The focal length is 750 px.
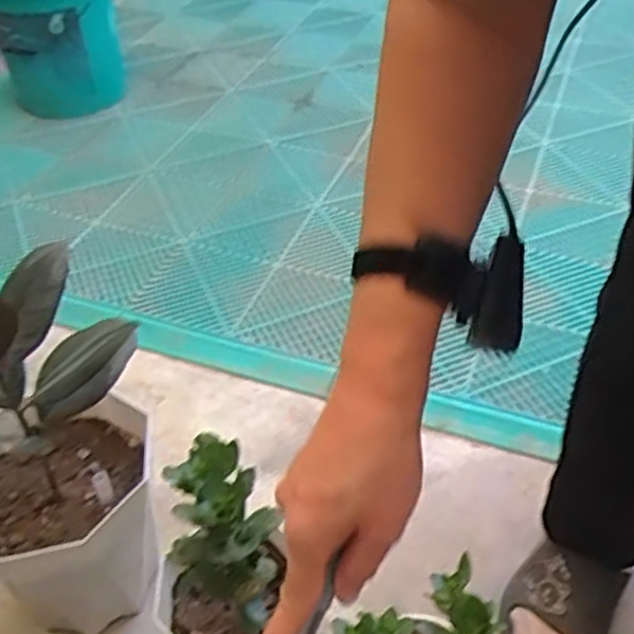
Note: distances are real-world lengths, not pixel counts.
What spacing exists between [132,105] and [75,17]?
261 mm

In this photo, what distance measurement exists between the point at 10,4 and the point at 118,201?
46.8 cm

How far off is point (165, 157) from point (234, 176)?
185mm

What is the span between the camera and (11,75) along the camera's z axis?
1834 millimetres

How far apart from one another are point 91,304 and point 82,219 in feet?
0.92

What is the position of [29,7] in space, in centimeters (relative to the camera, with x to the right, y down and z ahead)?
(-60.9, -65.4, 157.0)

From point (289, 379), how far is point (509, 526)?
406mm

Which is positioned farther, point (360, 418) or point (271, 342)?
point (271, 342)

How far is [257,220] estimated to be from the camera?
4.892ft

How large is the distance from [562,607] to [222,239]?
893mm

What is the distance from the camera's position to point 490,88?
0.43 metres

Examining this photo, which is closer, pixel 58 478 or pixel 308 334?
pixel 58 478

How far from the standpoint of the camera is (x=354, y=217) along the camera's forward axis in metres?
1.49

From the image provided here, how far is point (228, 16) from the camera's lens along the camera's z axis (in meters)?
2.30

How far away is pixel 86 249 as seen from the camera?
1.44 meters

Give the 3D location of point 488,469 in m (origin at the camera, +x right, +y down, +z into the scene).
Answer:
(0.242, 0.215, 1.060)

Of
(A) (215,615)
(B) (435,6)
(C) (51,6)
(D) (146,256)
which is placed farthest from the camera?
(C) (51,6)

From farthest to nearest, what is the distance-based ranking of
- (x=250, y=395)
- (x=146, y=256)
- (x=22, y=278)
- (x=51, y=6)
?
(x=51, y=6)
(x=146, y=256)
(x=250, y=395)
(x=22, y=278)

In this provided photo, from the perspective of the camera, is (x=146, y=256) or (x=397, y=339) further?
(x=146, y=256)

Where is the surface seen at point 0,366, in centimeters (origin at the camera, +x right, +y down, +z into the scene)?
(-28.9, 4.5, 69.2)

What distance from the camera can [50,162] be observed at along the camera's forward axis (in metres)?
1.64

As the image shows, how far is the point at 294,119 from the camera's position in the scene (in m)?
1.80

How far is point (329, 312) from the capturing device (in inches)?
51.23
